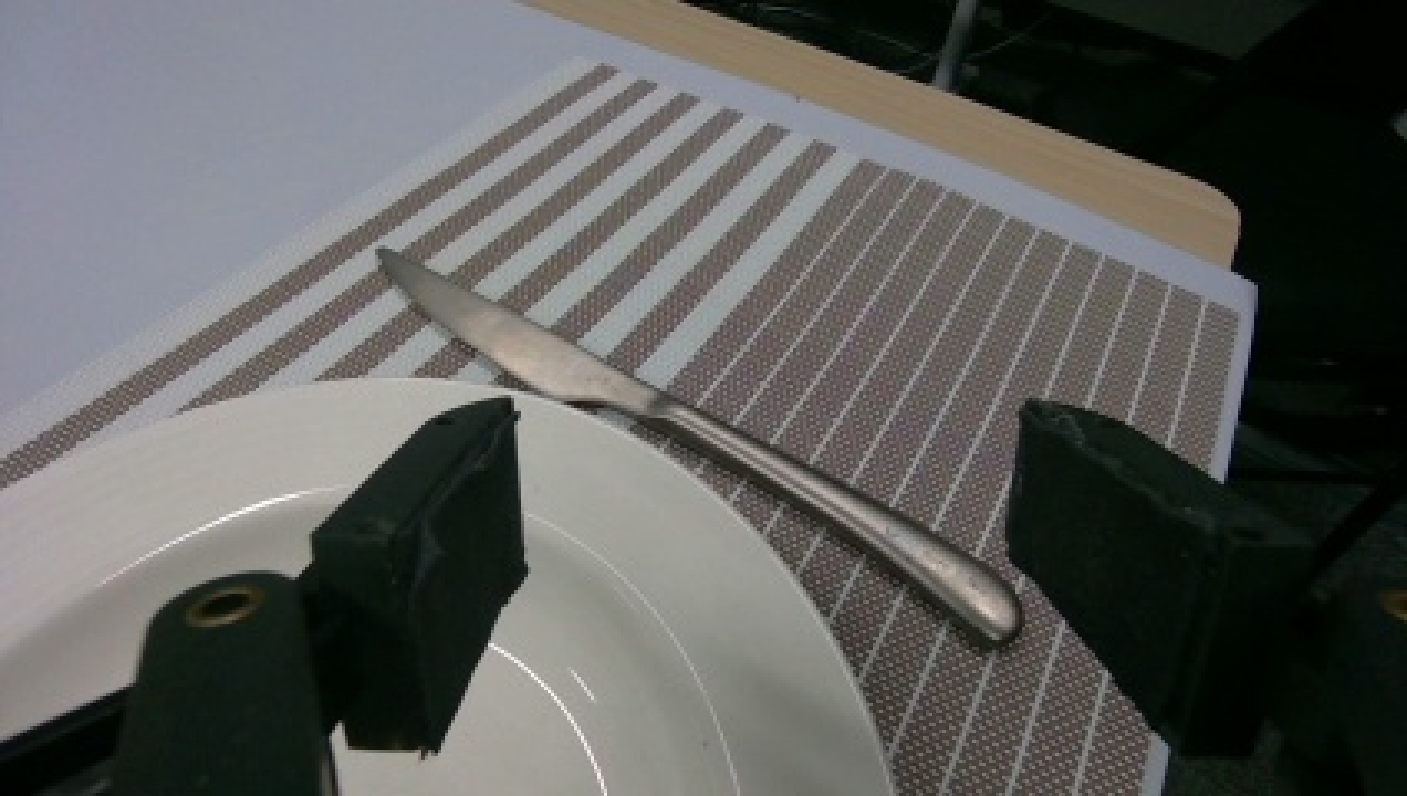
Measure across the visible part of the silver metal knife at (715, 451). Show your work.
Actual size ≈ 22.4 cm
Endpoints: (382, 265), (1020, 621)
Apparent size = √((1020 - 382)² + (621 - 265)²) = 731 px
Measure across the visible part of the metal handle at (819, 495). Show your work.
Actual size ≈ 11.0 cm
Endpoints: (669, 399), (1021, 625)
Apparent size = √((1021 - 669)² + (625 - 399)²) = 418 px
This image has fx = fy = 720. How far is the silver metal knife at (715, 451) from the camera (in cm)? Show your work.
Depth = focal length × actual size / apparent size = 720 × 22.4 / 731 = 22.1 cm
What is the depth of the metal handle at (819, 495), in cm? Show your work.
Depth = focal length × actual size / apparent size = 720 × 11.0 / 418 = 18.9 cm
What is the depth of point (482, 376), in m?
0.223
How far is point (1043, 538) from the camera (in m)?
0.089
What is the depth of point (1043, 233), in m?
0.277
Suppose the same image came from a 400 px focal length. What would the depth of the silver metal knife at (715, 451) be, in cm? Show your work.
Depth = focal length × actual size / apparent size = 400 × 22.4 / 731 = 12.3 cm
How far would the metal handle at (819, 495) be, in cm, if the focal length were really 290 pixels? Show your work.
Depth = focal length × actual size / apparent size = 290 × 11.0 / 418 = 7.6 cm
